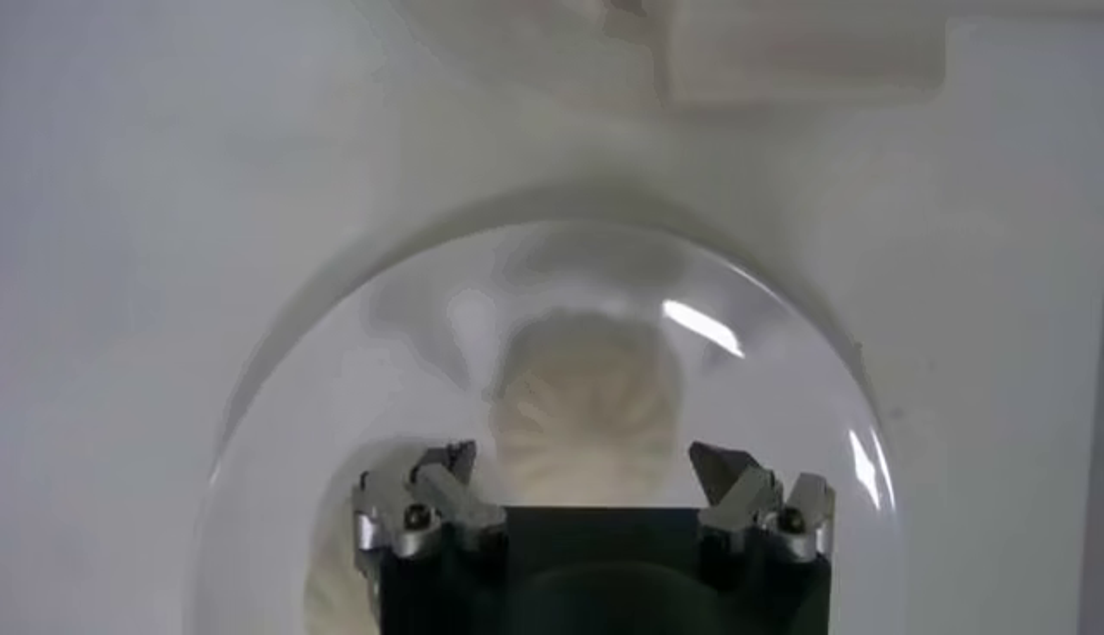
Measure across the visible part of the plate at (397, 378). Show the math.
Physical size: about 29.0 cm
Edge pixels: (238, 427), (877, 427)
Size in pixels = 877 - 238 = 639 px
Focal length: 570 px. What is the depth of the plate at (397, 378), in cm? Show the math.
Distance = focal length * physical size / size in pixels = 570 * 29.0 / 639 = 25.9 cm
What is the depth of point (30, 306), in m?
0.237
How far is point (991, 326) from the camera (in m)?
0.309
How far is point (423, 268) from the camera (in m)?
0.241
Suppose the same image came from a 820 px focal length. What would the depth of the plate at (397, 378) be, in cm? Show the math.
Distance = focal length * physical size / size in pixels = 820 * 29.0 / 639 = 37.2 cm
